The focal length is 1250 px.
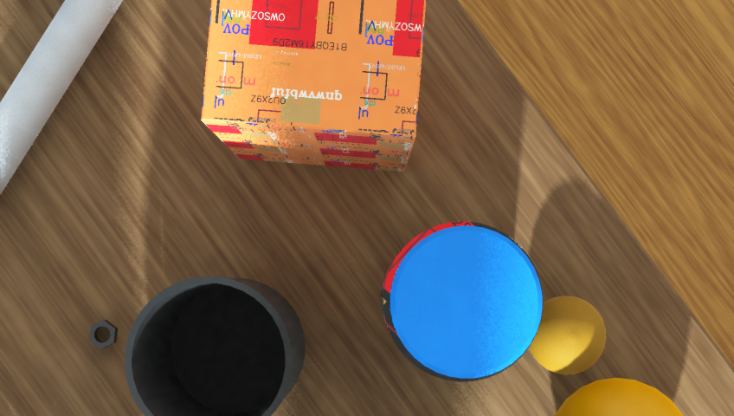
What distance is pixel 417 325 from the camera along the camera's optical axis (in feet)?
1.677

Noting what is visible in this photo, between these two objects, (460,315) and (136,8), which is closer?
(460,315)

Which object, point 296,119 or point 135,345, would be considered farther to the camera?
point 135,345

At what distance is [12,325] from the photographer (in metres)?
0.657

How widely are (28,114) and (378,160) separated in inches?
7.16

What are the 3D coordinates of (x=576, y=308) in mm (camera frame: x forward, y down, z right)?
(623, 50, 104)

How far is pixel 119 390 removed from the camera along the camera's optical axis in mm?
655

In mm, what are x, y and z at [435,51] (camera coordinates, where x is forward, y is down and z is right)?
(666, -83, 37)

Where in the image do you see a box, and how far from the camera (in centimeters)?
(315, 80), 50.7 centimeters

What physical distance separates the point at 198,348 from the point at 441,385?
12.8 centimetres

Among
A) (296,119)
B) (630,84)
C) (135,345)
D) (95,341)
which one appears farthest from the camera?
(630,84)

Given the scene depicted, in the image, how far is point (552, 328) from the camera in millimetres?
620

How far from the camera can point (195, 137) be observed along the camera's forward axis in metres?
0.663

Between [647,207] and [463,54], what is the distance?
688mm

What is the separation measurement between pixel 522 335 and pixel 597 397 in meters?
0.113

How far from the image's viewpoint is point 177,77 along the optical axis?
665 mm

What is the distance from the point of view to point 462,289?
1.679 ft

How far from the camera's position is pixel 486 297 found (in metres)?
0.512

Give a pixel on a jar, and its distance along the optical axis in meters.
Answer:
(462, 301), 0.512 meters
